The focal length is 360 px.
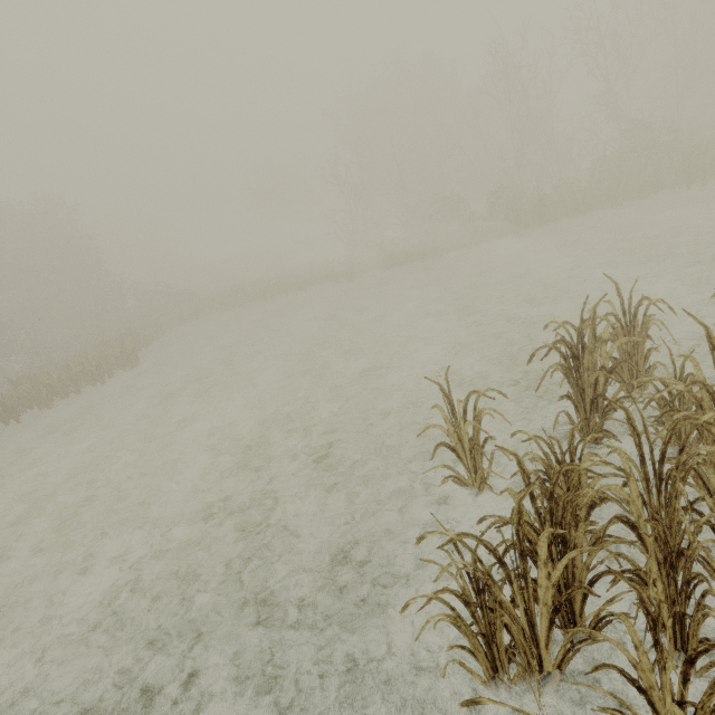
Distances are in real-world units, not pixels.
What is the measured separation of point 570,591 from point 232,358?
602 inches

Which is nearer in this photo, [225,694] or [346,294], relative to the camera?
[225,694]

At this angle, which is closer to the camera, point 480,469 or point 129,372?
point 480,469

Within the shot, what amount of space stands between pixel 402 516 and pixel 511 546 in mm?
2208

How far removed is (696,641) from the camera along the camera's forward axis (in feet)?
6.98

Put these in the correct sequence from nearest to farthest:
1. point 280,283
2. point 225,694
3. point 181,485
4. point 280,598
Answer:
point 225,694
point 280,598
point 181,485
point 280,283

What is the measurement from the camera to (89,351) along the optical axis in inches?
836

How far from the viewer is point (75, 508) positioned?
25.2ft

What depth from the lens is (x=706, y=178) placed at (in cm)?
1622

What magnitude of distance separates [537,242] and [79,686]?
19.9 metres

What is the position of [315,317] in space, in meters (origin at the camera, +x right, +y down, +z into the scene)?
(-2.12, -2.00, 18.06)

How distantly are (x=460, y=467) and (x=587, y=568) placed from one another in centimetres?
267

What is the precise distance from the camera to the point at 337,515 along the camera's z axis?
194 inches

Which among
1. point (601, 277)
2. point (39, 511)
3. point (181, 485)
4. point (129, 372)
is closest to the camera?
point (181, 485)

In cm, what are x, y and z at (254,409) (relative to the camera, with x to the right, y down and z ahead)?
(-278, 140, 961)

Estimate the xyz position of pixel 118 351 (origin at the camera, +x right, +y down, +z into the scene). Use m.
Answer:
(-13.19, -0.34, 19.77)

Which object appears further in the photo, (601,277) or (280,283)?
(280,283)

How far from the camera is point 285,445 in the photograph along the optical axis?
727 centimetres
